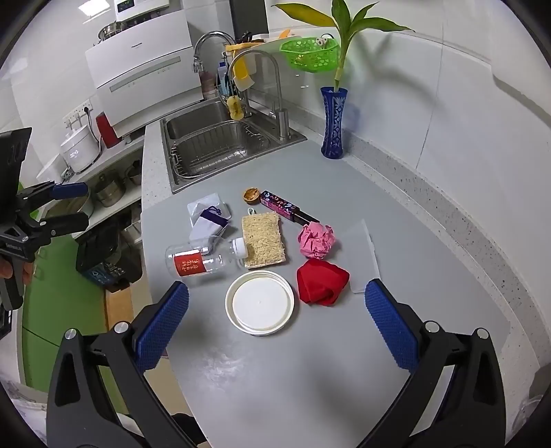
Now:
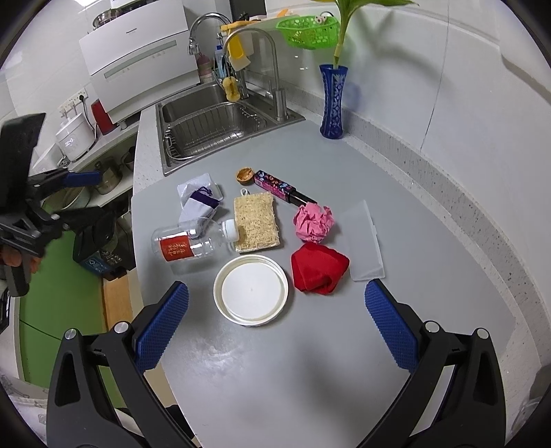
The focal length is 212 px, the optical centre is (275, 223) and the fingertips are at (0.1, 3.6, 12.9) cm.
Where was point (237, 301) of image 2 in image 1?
[246, 313]
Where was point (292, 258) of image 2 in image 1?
[297, 273]
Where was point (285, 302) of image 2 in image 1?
[292, 314]
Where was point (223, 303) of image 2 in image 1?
[234, 314]
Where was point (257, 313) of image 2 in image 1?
[265, 324]
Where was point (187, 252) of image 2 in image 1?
[200, 268]
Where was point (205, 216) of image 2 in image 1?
[215, 235]
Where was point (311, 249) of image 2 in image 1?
[315, 264]
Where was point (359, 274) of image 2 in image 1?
[359, 286]
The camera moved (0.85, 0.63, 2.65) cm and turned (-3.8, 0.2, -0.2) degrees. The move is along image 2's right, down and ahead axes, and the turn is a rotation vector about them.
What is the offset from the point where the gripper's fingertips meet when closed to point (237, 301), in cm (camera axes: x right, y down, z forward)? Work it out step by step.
Same point in image 1: (246, 313)
Lens distortion: small
With the camera's turn undone = (246, 313) rotated by (3.8, -0.2, 0.2) degrees = (246, 297)
Shift in x = 246 − 237 = 9 px, too small to triangulate
Estimated depth ≈ 25.8 cm
Right of the camera ≈ -5.0 cm
Down from the camera ≈ 10.2 cm
From the fingertips = (right, down, depth) − fingertips = (-5.0, 10.2, 25.8) − (0.1, 3.6, 12.9) = (-5.1, 6.6, 12.9) cm
Is that point where the fingertips would close? no
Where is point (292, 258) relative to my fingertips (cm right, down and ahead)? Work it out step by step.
Same point in image 1: (297, 273)
Lens distortion: small
With the camera's turn undone = (297, 273) rotated by (3.8, -0.2, 0.2) degrees = (296, 258)
Shift in x = 296 − 292 = 4 px, too small to triangulate
Estimated depth ≈ 25.6 cm
Right of the camera = (x − centre x) × depth ÷ focal length = (292 − 275) × 25.6 ÷ 212 = 2.1 cm
Down from the camera = (y − centre y) × depth ÷ focal length = (258 − 223) × 25.6 ÷ 212 = 4.2 cm
From the fingertips = (right, down, depth) − fingertips = (2.1, 4.2, 25.6) − (0.1, 3.6, 12.9) = (2.0, 0.6, 12.7) cm
Is that point where the fingertips would close? no
